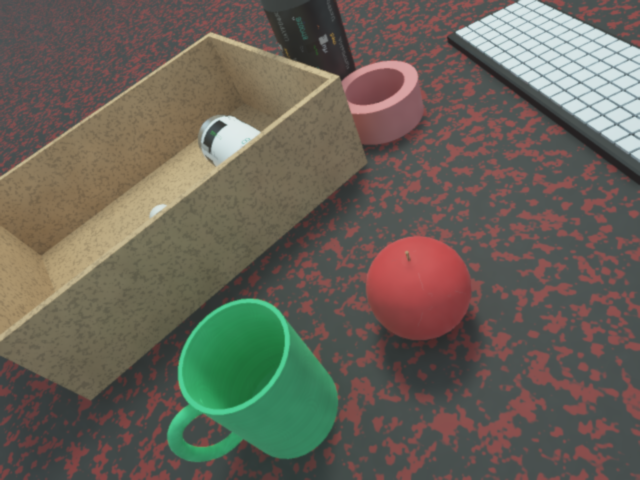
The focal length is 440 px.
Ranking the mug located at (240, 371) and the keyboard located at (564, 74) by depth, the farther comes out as the keyboard.
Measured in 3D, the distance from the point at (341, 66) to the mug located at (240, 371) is 16.1 in.
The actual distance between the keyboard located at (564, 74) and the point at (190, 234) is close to 17.6 in.
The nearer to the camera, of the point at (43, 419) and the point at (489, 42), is the point at (43, 419).
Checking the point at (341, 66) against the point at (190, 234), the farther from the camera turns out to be the point at (341, 66).
